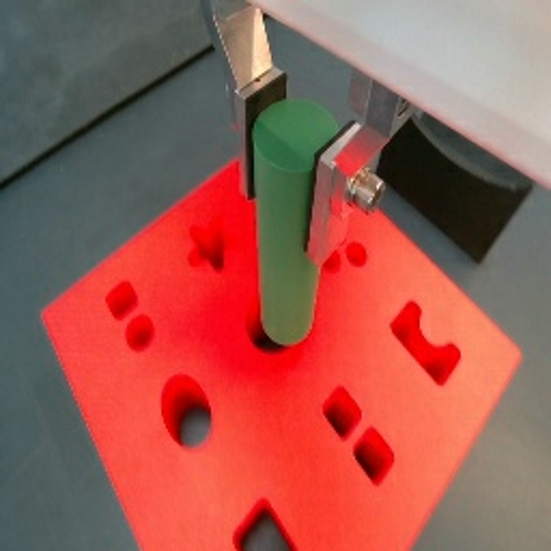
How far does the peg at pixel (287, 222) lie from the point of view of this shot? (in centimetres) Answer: 13.3cm
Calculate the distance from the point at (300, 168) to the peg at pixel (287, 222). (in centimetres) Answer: 2.0cm
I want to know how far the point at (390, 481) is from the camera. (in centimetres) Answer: 18.4cm
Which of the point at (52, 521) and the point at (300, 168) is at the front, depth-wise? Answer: the point at (300, 168)
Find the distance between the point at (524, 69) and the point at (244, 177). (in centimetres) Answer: 10.1cm
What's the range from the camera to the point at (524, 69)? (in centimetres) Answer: 5.7cm
